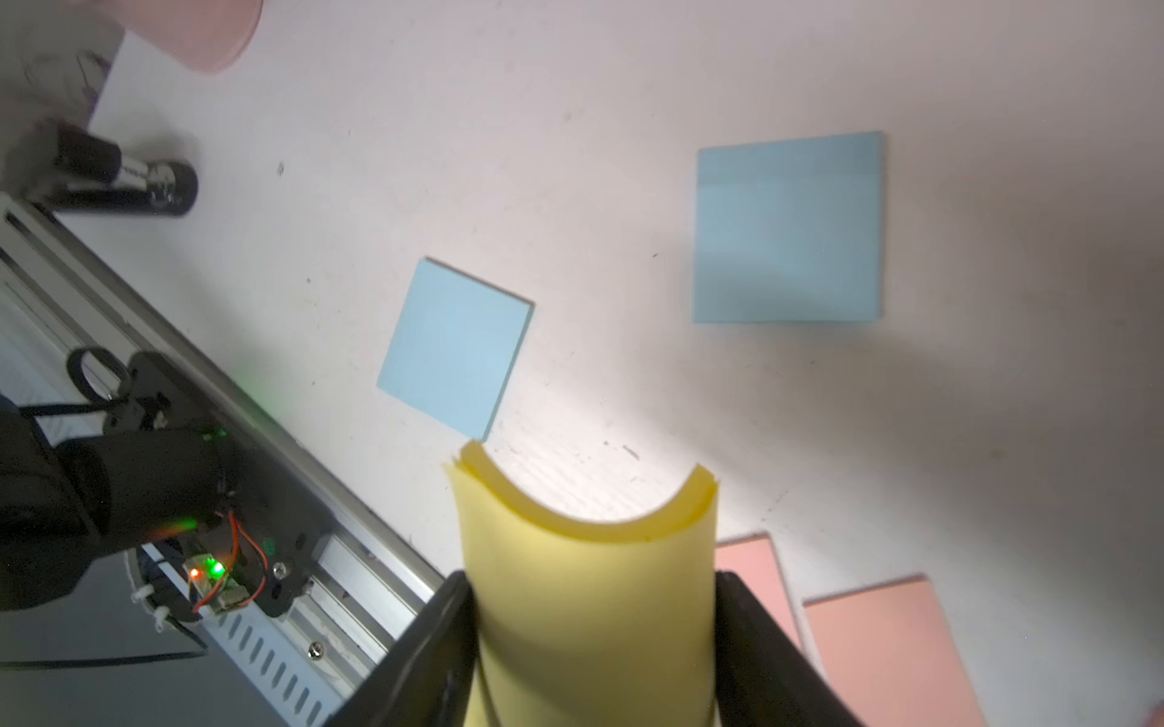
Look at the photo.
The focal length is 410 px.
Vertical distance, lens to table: 8.2 inches
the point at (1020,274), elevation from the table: 0.0 inches
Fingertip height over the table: 4.5 inches
